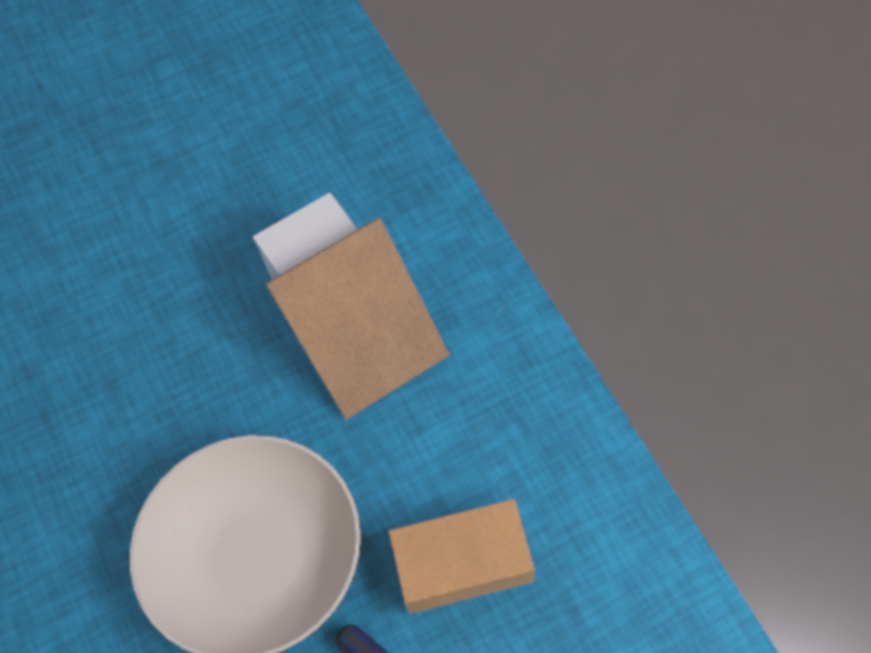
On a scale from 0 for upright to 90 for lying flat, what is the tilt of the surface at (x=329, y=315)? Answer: about 41 degrees
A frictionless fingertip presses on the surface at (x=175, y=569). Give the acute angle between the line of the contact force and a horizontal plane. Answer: about 51 degrees
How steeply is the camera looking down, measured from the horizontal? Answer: about 63 degrees
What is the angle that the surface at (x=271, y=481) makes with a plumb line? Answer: about 53 degrees
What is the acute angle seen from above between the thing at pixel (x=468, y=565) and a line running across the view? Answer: about 13 degrees
